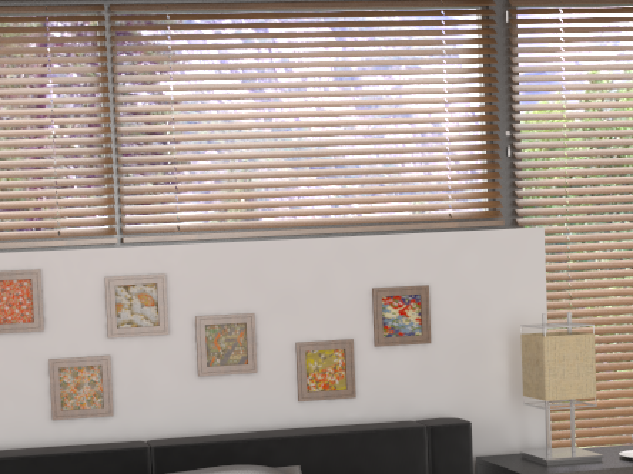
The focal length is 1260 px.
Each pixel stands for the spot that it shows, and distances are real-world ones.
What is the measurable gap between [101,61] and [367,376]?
4.64ft

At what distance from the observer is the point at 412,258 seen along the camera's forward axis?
4.38m

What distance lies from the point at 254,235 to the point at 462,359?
0.84 metres

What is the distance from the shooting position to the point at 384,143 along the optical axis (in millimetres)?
4646

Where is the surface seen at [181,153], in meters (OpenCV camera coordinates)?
(-0.48, -0.30, 4.51)

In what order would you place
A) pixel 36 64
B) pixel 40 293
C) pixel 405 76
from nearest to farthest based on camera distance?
pixel 40 293 → pixel 36 64 → pixel 405 76

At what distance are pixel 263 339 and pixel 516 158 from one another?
1.24m

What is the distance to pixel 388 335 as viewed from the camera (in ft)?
14.2

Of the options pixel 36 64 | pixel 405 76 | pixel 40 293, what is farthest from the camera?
pixel 405 76

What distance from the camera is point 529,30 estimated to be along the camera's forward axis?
4.82 meters

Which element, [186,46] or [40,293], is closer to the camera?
[40,293]

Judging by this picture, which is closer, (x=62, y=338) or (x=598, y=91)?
(x=62, y=338)

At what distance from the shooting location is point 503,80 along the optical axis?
4.82 metres

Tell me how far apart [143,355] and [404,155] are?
1.28m

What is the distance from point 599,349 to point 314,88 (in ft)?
4.77

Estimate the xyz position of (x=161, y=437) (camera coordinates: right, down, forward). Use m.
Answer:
(-0.51, 0.66, 4.12)

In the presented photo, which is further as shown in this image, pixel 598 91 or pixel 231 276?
pixel 598 91

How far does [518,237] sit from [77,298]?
1540mm

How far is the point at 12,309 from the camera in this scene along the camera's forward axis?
4.00m

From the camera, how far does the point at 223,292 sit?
165 inches

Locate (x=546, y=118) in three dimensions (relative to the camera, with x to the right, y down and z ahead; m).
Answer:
(0.84, -0.43, 4.81)

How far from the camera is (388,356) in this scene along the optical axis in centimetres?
434

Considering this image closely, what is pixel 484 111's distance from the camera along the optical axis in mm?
4745
